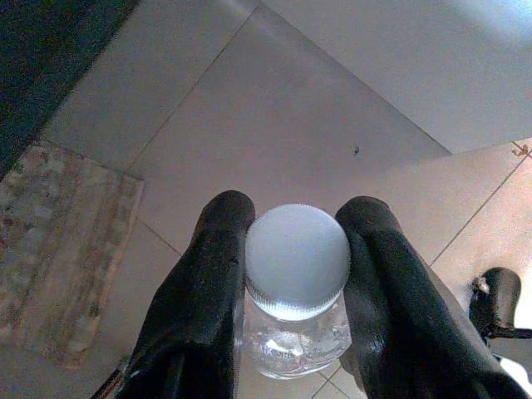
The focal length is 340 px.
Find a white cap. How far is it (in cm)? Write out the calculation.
Pixel: (298, 253)
Endpoints: (297, 204), (297, 320)
Apparent span = 320 − 204 = 116 px
Real span ≈ 2.9 cm
Distance from the camera = focal length × real span ÷ apparent span = 340 × 2.9 ÷ 116 = 8.5 cm
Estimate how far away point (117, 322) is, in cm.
71.6
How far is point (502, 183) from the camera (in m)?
0.65
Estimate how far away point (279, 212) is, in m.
0.09
